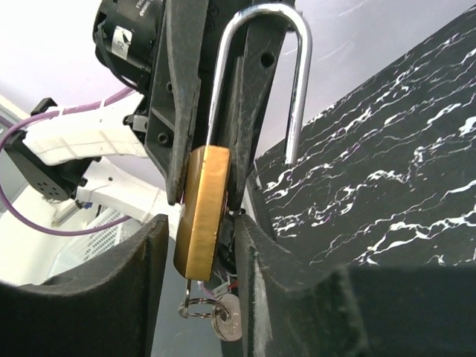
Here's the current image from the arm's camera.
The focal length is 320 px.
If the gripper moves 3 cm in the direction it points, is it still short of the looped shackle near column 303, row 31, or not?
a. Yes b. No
a.
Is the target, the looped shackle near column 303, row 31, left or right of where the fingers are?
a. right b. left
a.
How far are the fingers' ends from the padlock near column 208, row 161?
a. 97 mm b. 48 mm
b.
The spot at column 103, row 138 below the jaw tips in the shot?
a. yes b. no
b.
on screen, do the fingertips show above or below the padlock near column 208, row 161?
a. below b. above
a.
